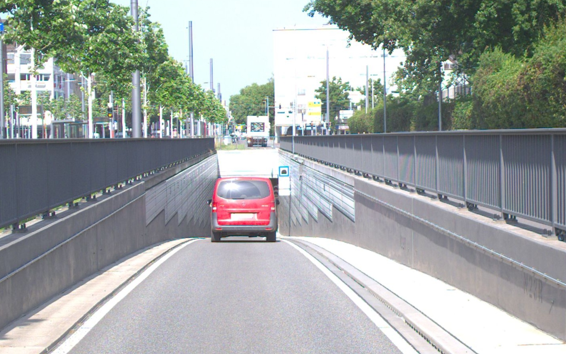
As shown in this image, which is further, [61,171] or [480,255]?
[61,171]

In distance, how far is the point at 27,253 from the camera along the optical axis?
13.6 meters

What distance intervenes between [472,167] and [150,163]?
52.0ft

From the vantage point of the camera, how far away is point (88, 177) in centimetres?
2044

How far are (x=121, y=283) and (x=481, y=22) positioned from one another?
152ft

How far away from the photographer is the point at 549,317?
1231 centimetres

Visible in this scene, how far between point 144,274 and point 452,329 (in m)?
8.53

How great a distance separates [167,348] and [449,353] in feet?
7.62

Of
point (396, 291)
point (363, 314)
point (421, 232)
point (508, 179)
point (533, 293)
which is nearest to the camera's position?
point (533, 293)

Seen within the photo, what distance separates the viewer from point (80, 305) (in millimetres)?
14683

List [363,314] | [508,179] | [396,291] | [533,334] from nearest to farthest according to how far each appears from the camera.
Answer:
[533,334], [363,314], [508,179], [396,291]

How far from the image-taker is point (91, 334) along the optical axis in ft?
40.9

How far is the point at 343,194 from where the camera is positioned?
40.6 m

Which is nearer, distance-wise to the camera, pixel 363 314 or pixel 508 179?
pixel 363 314

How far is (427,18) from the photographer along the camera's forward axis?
6111 cm

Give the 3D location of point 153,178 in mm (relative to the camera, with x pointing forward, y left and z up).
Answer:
(32177, 3023, -34)

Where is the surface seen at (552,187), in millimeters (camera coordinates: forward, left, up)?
(13164, -2573, -100)

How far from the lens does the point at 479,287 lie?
1613 cm

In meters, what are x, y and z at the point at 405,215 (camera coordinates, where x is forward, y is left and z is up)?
(24.11, -2.13, -0.67)

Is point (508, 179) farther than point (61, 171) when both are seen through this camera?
No

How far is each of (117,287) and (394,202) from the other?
9.29m

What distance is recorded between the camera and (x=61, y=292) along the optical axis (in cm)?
1573

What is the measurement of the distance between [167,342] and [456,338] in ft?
8.20
